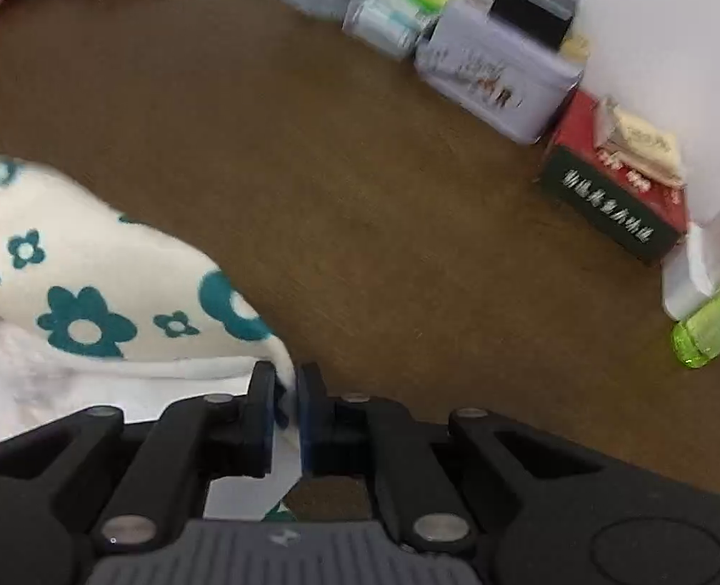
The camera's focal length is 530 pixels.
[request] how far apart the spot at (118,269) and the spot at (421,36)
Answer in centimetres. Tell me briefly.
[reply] roughly 29.5 cm
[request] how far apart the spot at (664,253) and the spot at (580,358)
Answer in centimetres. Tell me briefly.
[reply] roughly 11.9 cm
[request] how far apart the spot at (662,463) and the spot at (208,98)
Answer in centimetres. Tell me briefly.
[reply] roughly 32.3 cm
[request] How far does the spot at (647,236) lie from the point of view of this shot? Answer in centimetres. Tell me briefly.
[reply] Roughly 31.2 cm.
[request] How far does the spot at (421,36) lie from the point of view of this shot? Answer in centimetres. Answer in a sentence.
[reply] The camera is 35.8 cm from the spot at (421,36).
